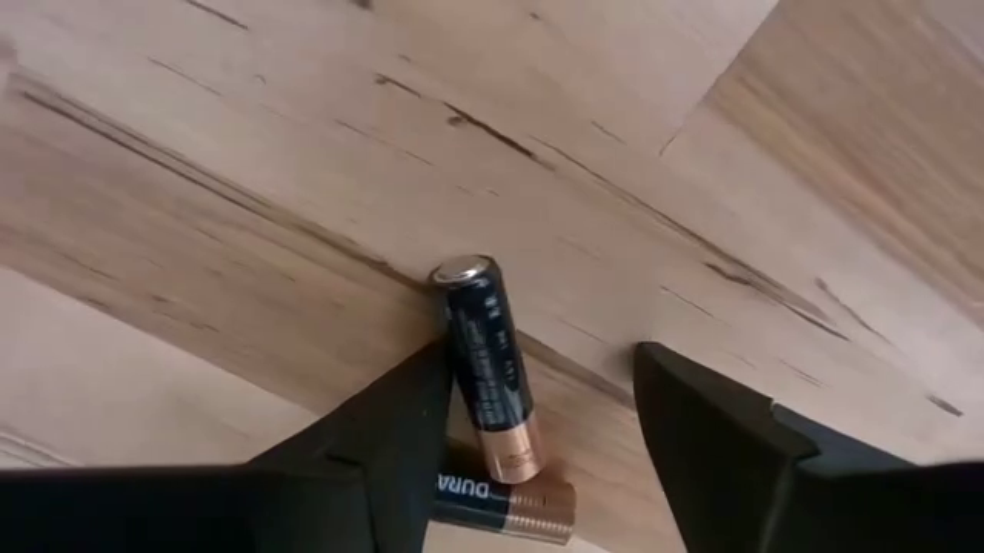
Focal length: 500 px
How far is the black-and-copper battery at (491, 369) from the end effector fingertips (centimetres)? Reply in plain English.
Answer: Close to 2.0 centimetres.
